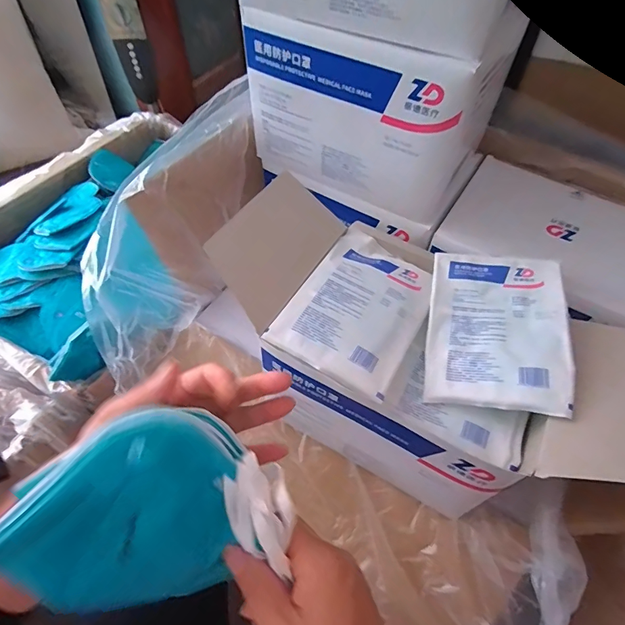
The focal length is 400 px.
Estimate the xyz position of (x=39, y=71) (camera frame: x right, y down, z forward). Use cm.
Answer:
(-115.7, -102.2, 169.3)

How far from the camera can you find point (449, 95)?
37.3cm

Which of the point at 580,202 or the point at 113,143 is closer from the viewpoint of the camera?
the point at 580,202

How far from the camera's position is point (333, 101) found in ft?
1.445

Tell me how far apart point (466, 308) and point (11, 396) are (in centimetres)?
57.3

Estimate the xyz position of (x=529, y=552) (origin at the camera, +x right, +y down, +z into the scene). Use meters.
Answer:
(0.238, 0.264, 0.439)

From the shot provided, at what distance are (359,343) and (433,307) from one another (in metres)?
0.102

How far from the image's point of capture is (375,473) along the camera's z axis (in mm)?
483

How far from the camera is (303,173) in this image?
0.554 m

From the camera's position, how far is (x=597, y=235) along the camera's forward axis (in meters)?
0.489

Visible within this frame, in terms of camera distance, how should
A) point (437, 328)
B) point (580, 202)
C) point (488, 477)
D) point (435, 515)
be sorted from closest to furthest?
point (488, 477) → point (437, 328) → point (435, 515) → point (580, 202)

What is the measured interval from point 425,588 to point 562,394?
0.293 m

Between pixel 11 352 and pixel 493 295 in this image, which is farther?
pixel 11 352

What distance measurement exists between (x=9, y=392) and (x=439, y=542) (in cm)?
56.8

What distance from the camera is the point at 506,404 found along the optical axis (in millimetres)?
353

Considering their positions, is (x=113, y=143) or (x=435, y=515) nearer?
(x=435, y=515)

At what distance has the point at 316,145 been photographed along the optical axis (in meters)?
0.496

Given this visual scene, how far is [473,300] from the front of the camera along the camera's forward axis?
16.70 inches

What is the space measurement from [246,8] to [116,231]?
0.276 metres

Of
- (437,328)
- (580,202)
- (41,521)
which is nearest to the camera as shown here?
(41,521)

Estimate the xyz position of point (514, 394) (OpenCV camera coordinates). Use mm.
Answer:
(179, 72, 355)

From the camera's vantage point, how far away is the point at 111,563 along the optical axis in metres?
0.202

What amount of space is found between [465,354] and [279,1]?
39.9cm
